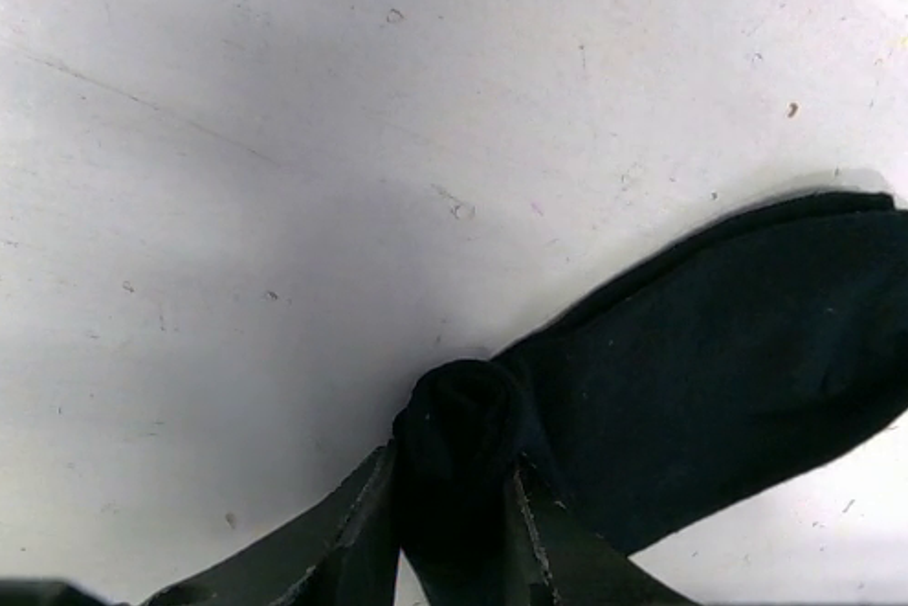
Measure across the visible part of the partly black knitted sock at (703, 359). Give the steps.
Real span ≈ 14.3 cm
Edge pixels: (427, 594), (892, 200)
Span in the image = √((892 - 427)² + (594 - 200)²) = 609 px
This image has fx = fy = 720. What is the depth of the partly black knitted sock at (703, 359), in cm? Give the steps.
Distance from the camera = focal length × real span / span in the image = 720 × 14.3 / 609 = 16.9 cm
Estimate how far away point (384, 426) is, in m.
0.149
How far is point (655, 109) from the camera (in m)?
0.133
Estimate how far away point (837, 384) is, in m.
0.186
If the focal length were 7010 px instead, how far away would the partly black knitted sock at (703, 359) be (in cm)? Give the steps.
Distance from the camera = focal length × real span / span in the image = 7010 × 14.3 / 609 = 164.6 cm
